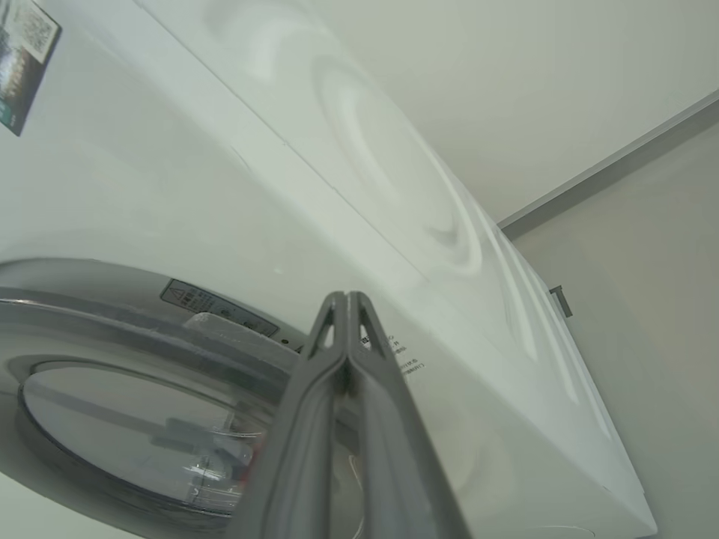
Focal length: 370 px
range to the point at [236, 148]: 16.5cm
excess range of the point at [448, 340] relative to the point at [91, 51]: 9.7cm
farther target (the point at [409, 51], the point at [630, 451]): The point at [409, 51]
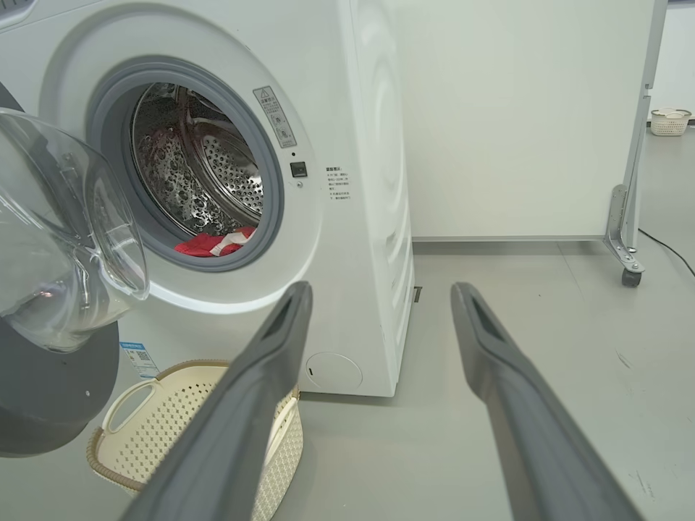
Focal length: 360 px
range to the point at [350, 63]: 42.0cm
excess range of the point at [683, 132] relative to the point at [399, 475]: 159.4cm
farther target (the point at [394, 287], the point at [276, 176]): The point at [394, 287]
